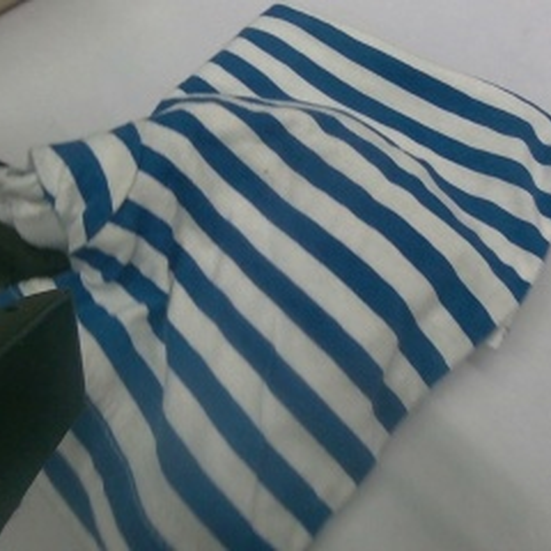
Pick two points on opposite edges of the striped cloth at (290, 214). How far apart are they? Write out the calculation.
True size ≈ 20.0 cm
Edge pixels: (50, 481), (426, 63)
Apparent size = √((426 - 50)² + (481 - 63)²) = 562 px
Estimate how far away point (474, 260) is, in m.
0.150
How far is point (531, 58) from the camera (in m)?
0.218
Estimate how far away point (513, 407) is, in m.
0.151
